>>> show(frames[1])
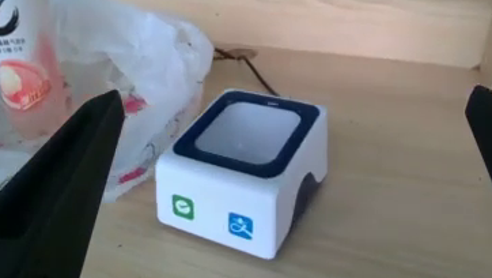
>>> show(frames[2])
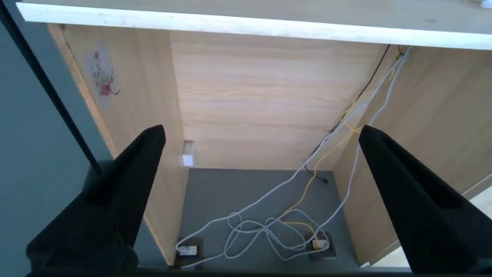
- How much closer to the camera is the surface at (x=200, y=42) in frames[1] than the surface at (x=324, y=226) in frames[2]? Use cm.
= 64.2
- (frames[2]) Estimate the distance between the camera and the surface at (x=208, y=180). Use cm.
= 123.9
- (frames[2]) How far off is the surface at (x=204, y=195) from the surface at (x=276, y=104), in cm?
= 53.1
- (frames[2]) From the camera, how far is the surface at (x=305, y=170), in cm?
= 130.5
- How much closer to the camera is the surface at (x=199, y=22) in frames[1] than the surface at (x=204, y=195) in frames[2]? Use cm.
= 48.6
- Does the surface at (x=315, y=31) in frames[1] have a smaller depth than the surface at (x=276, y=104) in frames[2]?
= Yes
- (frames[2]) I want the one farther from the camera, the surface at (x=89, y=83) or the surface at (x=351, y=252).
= surface at (x=351, y=252)
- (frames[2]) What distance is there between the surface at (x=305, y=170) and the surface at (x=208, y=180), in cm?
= 48.3
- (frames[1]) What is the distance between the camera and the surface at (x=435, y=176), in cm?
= 38.5
